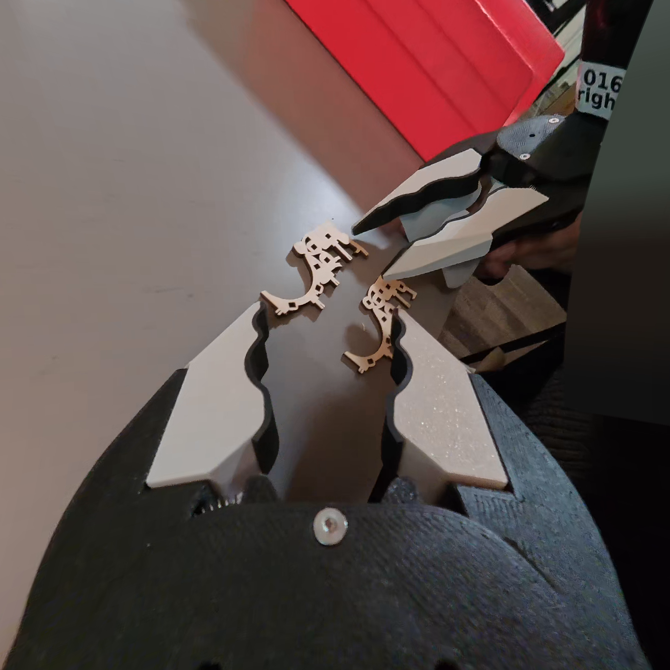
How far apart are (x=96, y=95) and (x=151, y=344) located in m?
0.150

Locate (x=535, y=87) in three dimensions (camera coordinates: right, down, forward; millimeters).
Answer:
(249, -309, 350)

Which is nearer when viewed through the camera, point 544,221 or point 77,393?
point 77,393

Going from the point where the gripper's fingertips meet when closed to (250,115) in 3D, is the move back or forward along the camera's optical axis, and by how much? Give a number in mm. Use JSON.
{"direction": "forward", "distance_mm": 56}

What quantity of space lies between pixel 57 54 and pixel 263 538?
26.0cm

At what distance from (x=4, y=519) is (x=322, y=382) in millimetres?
127

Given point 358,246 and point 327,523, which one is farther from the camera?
point 358,246

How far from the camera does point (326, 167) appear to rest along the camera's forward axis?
0.747ft

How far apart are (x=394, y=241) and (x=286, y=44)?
0.709 ft

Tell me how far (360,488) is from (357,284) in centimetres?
12.7

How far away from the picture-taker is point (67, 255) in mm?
126

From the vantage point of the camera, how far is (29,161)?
132mm

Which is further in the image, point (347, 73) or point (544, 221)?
point (347, 73)

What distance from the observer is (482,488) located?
61 millimetres

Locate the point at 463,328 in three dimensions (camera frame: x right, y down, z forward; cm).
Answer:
(64.5, -3.4, 141.4)

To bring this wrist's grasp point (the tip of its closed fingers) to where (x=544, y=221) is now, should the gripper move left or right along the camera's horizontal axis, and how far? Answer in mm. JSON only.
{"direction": "right", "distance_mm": 118}

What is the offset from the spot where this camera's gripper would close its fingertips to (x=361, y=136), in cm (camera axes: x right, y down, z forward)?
(2.5, -17.4, 11.4)

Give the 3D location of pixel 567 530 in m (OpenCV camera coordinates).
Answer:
(0.044, 0.037, 0.053)

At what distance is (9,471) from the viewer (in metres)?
0.096

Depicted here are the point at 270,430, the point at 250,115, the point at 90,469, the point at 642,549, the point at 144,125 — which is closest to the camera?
the point at 270,430

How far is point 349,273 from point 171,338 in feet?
0.389

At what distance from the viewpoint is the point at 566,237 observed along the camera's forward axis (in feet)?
0.678

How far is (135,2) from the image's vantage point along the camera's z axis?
0.194 meters

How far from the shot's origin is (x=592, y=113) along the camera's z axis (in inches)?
6.90

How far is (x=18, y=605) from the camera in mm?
88

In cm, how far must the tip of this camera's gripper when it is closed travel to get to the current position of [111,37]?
22.3

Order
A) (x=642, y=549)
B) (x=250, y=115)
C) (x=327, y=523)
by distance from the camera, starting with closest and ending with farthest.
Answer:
(x=327, y=523)
(x=642, y=549)
(x=250, y=115)
